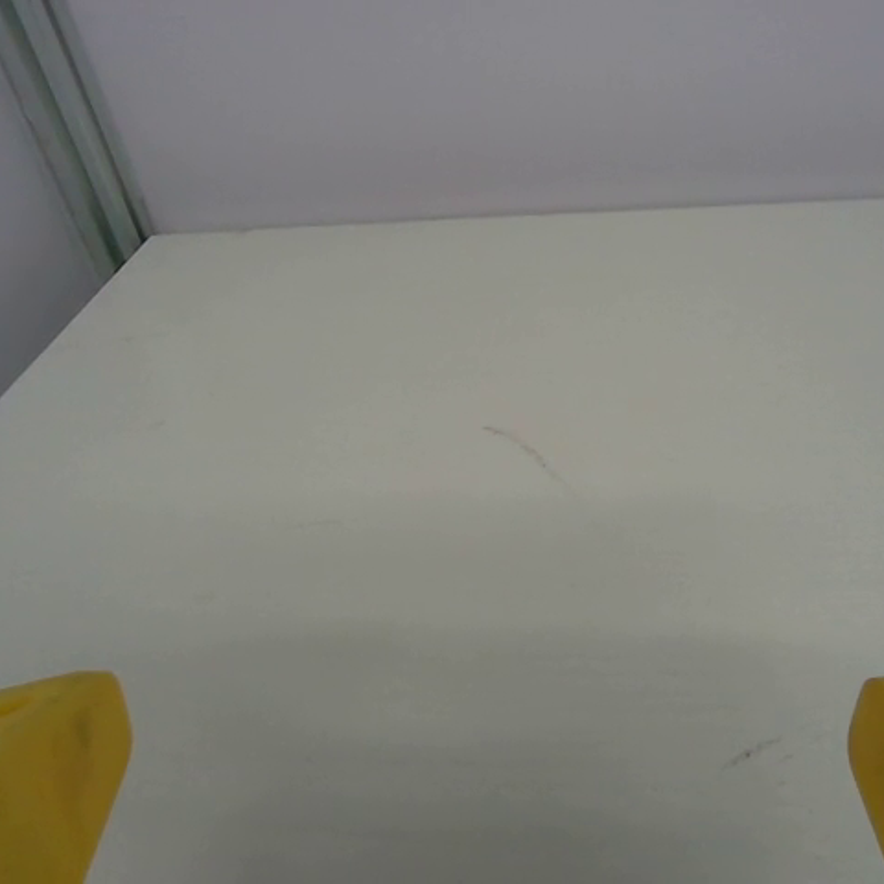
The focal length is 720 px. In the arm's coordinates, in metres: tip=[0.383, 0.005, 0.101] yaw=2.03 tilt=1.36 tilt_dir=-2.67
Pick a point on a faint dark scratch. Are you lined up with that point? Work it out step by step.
Faint dark scratch: at (527, 450)
Where the gripper would land if lowered straight down: below the picture
Gap right in the picture ~ 0.010 m
Gap up in the picture ~ 0.153 m
Picture right, in the arm's axes = (cos(yaw), sin(yaw)) = (cos(2.03), sin(2.03)) = (-0.443, 0.896)
Picture up, in the arm's axes = (-sin(yaw), cos(yaw)) = (-0.896, -0.443)
Move = gap right * picture right + gap up * picture up = 0.010 * (-0.443, 0.896) + 0.153 * (-0.896, -0.443) = (-0.142, -0.059) m
Goal = tip + move = (0.383, 0.005) + (-0.142, -0.059) = (0.241, -0.054) m
Distance to move = sqrt((-0.142)**2 + (-0.059)**2) = 0.154 m
Lined up (within 0.02 m)? 0.154 >= 0.02, so no
